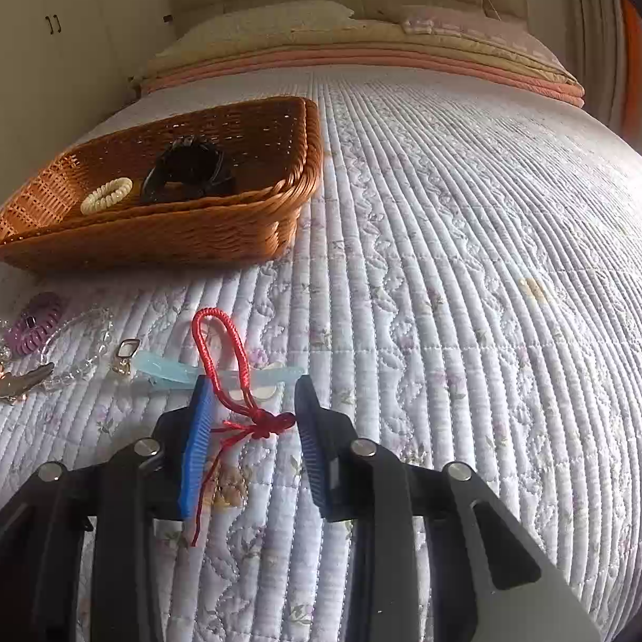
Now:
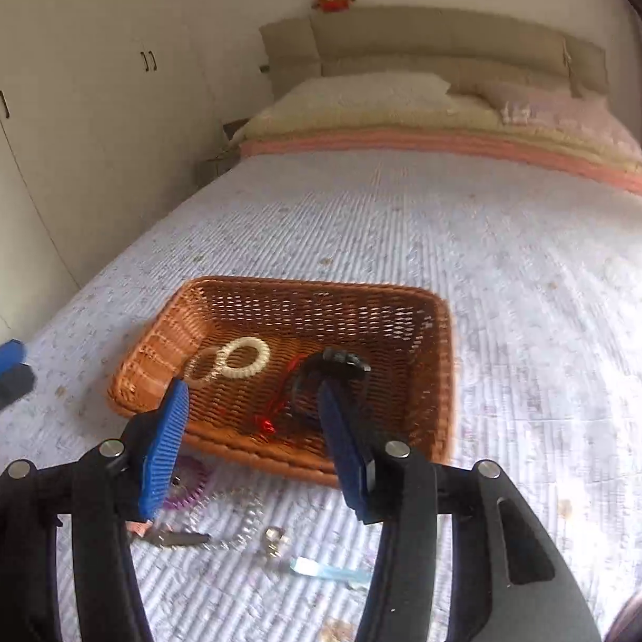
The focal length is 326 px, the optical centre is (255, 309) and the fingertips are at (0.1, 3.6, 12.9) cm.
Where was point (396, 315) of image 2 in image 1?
[262, 126]
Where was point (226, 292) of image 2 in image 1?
[96, 152]
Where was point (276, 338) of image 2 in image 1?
[142, 175]
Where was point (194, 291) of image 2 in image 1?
[67, 160]
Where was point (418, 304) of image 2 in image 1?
[283, 109]
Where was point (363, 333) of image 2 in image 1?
[228, 147]
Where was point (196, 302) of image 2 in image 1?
[69, 170]
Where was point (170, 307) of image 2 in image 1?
[42, 173]
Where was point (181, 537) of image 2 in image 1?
[28, 378]
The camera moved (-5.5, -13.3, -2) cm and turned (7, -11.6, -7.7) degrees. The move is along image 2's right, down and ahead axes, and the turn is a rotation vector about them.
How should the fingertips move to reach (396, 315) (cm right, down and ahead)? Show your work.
Same point in image 1: (262, 126)
Lens distortion: too large to triangulate
Estimated depth ≈ 29.1 cm
Right of the camera ≈ 13.5 cm
Down from the camera ≈ 0.6 cm
Offset = (right, down, depth) − fingertips = (13.5, 0.6, 29.1) − (0.1, 3.6, 12.9) = (13.4, -3.0, 16.2) cm
Between the fingers? no
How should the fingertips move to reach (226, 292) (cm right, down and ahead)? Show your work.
Same point in image 1: (96, 152)
Lens distortion: too large to triangulate
Estimated depth ≈ 36.6 cm
Right of the camera = (x − centre x) × depth ÷ focal length = (226 − 255) × 36.6 ÷ 326 = -3.3 cm
Down from the camera = (y − centre y) × depth ÷ focal length = (292 − 309) × 36.6 ÷ 326 = -1.9 cm
Offset = (right, down, depth) − fingertips = (-3.3, -1.9, 36.6) − (0.1, 3.6, 12.9) = (-3.4, -5.5, 23.7) cm
Between the fingers? no
